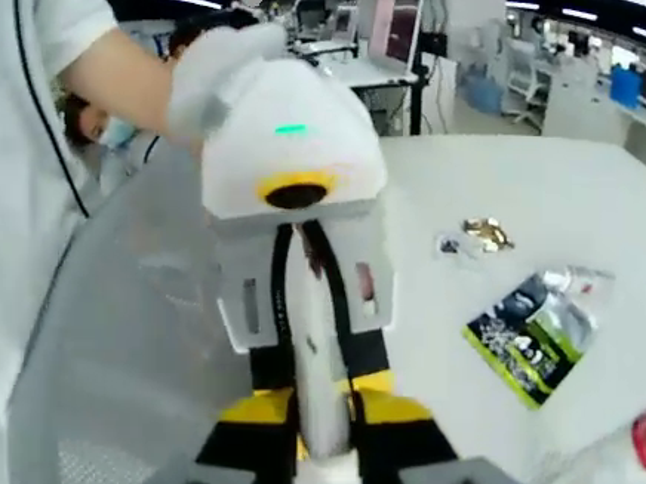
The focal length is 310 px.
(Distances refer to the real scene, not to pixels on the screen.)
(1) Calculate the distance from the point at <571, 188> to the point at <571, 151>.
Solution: 25.9 cm.
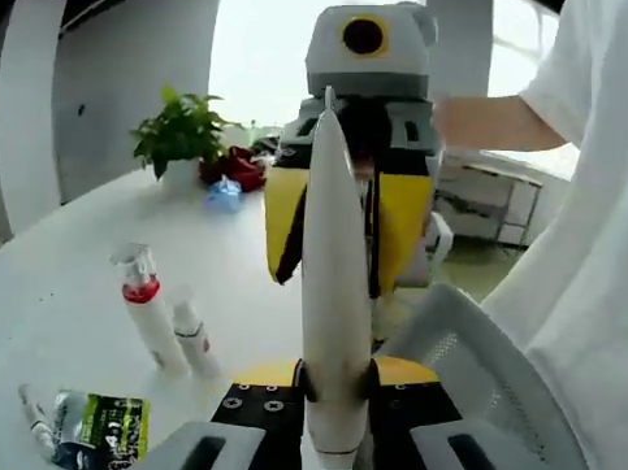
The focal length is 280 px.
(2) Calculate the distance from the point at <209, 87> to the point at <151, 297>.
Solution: 222.6 cm.
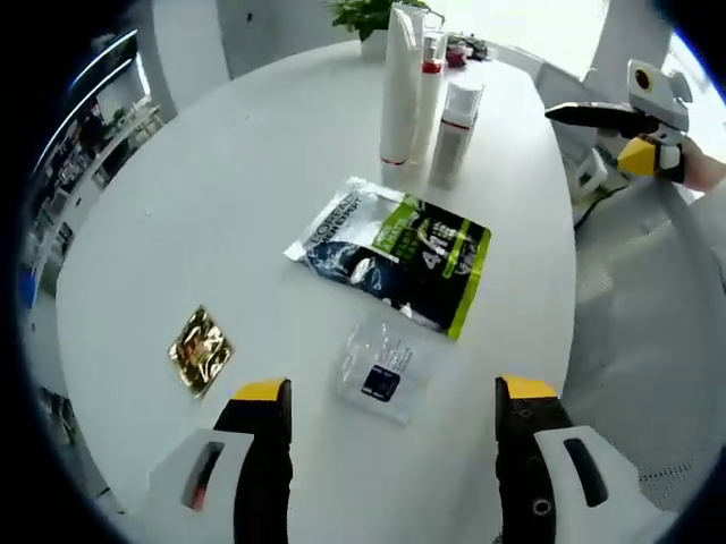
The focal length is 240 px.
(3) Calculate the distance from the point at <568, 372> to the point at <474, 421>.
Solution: 10.7 cm.
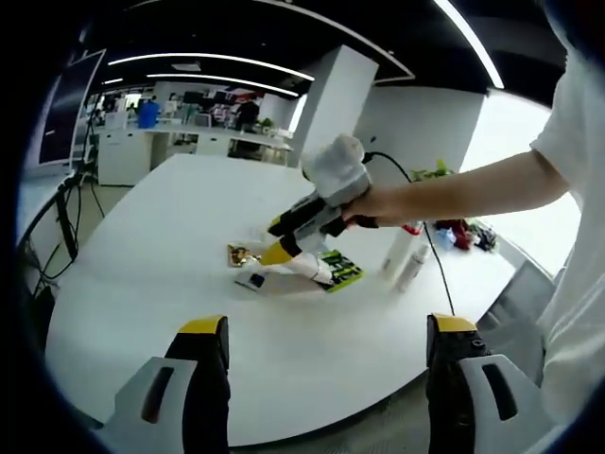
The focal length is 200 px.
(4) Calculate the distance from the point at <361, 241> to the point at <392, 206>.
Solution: 34.2 cm.
